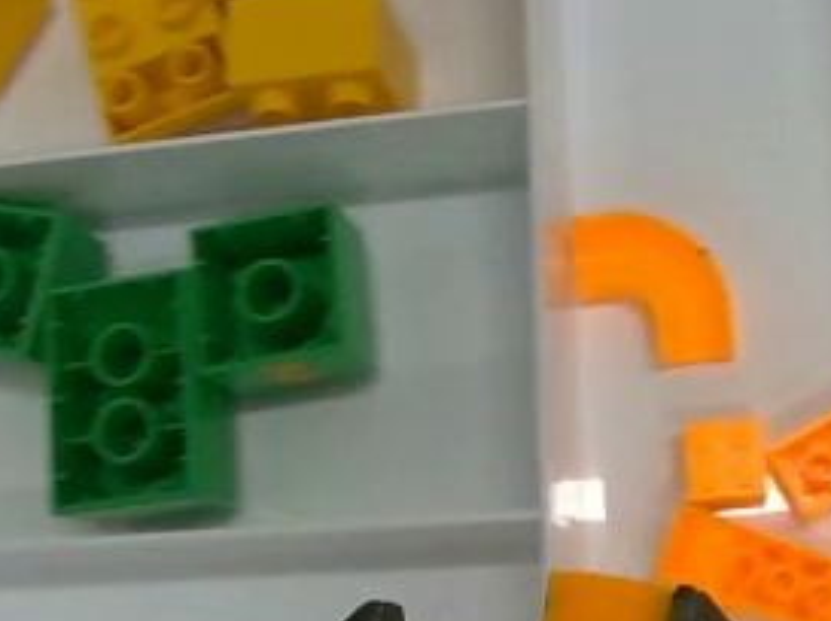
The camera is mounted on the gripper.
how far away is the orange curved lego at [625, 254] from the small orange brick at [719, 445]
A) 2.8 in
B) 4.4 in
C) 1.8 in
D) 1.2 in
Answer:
C) 1.8 in
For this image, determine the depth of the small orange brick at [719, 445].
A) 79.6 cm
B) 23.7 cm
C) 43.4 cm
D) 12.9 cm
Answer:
B) 23.7 cm
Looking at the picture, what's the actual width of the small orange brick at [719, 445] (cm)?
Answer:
1.5 cm
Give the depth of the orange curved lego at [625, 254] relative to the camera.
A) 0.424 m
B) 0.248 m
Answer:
B) 0.248 m
